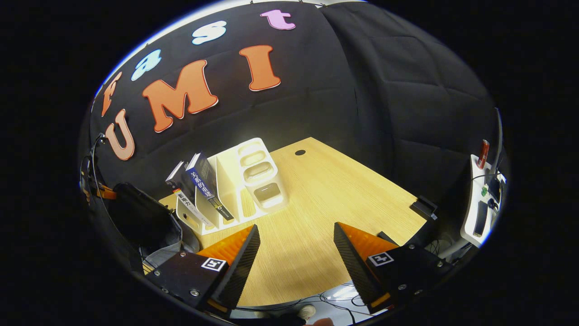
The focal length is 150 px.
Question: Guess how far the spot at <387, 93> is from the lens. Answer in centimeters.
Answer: 50.7 cm

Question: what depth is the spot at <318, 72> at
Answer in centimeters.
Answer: 61.5 cm

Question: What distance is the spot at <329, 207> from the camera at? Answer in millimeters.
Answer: 377 mm

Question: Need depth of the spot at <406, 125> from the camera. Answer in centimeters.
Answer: 50.5 cm

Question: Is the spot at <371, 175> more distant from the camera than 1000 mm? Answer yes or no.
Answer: No

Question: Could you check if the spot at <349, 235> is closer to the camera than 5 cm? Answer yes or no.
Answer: No

